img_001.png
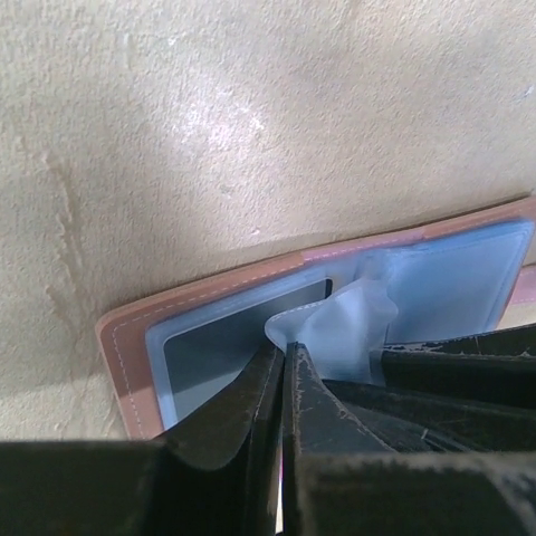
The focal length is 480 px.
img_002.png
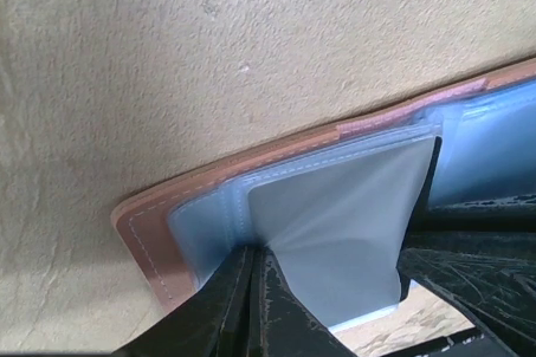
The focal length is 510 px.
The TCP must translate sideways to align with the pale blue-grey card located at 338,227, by 26 mm to the right.
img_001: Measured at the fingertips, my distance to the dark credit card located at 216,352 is 22 mm.
